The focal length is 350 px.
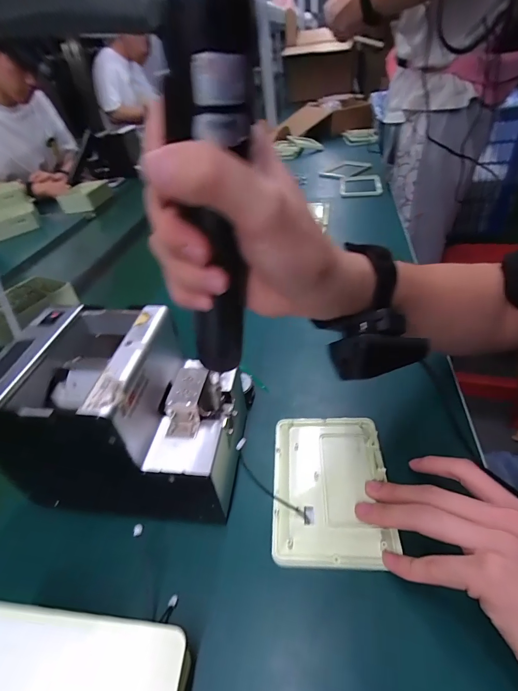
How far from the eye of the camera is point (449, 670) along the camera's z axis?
0.732 ft

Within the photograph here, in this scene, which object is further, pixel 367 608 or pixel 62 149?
pixel 62 149

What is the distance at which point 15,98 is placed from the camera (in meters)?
1.13

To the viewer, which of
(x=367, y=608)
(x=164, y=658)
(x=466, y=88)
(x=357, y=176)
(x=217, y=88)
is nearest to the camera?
(x=217, y=88)

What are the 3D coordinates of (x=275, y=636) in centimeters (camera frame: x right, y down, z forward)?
(1.2, 20.3, 24.6)

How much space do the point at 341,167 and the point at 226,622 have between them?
111.2 centimetres

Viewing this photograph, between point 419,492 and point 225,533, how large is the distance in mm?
161

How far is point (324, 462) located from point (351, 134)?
4.525 feet

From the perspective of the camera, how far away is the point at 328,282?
0.21 meters

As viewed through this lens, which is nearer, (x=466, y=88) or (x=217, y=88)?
(x=217, y=88)

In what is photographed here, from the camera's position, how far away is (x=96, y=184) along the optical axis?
3.486ft

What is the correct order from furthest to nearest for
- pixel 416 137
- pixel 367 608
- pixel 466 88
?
1. pixel 416 137
2. pixel 466 88
3. pixel 367 608

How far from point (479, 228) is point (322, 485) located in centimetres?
131.1

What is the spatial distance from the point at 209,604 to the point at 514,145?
1425 mm

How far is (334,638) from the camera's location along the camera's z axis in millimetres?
244

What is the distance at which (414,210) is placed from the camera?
0.88 meters

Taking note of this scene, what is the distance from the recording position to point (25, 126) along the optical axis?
3.961 feet

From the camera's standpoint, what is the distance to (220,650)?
24.1cm

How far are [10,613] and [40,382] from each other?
0.15 meters

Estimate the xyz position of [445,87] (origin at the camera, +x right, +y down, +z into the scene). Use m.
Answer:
(0.382, -0.529, 0.725)

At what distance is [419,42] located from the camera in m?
0.69

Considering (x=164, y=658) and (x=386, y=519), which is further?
(x=386, y=519)

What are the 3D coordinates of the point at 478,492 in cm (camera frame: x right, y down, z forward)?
(16.2, 10.8, 26.1)
